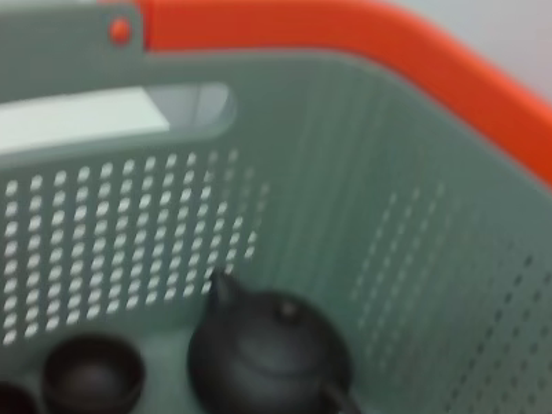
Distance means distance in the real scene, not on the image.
Tell me the distance between the point at (545, 25) and the point at (512, 8). Roughly is fine. -> Approximately 0.02 m.
What's the camera's distance to the point at (512, 46)? Roughly is fine. -> The point at (512, 46) sits about 0.39 m away.
Find the depth of the point at (205, 334). Roughly is fine. -> I'd say 0.41 m.
Can you tell me whether the point at (163, 74) or the point at (512, 8) is closer to the camera? -> The point at (163, 74) sits closer.
Find the distance between the point at (545, 25) and the camera. Roughly is fine. -> Depth: 0.38 m.
What's the camera depth reading for the point at (468, 344)? Roughly is fine. -> The point at (468, 344) sits about 0.38 m away.
Depth reading at the point at (161, 65)? Roughly is fine. -> The camera is 0.34 m from the point at (161, 65).
